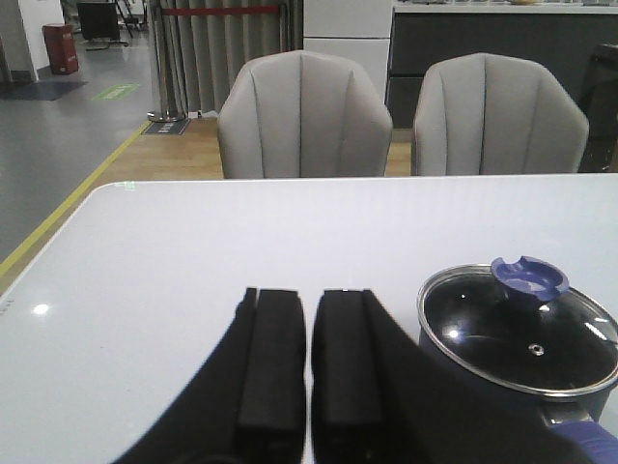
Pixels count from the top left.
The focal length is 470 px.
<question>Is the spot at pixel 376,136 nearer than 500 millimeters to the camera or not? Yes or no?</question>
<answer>No</answer>
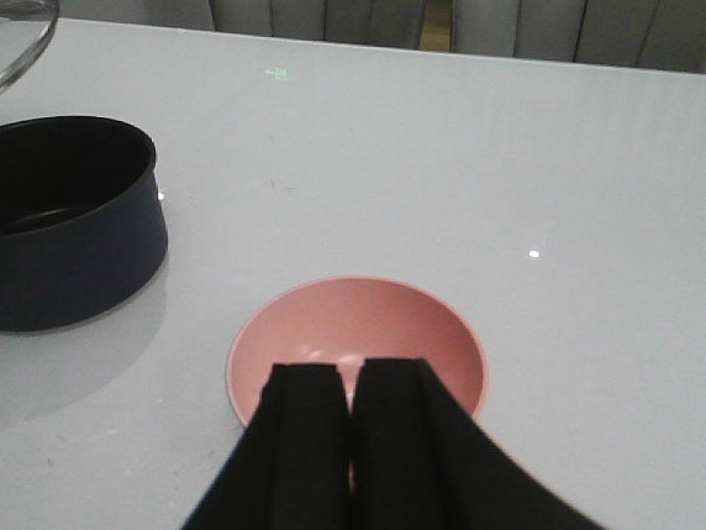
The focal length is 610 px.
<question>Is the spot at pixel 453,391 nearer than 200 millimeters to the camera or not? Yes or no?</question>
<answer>No</answer>
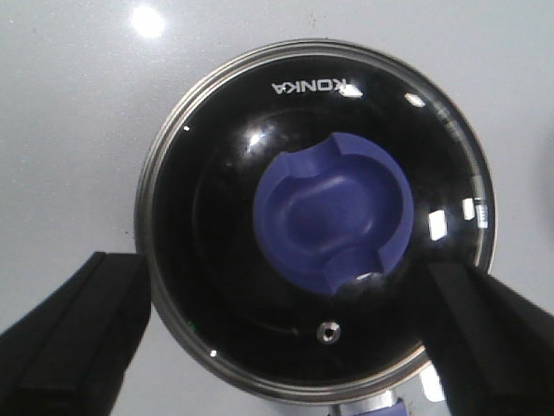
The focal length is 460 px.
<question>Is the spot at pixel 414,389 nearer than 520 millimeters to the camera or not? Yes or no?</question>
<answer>Yes</answer>
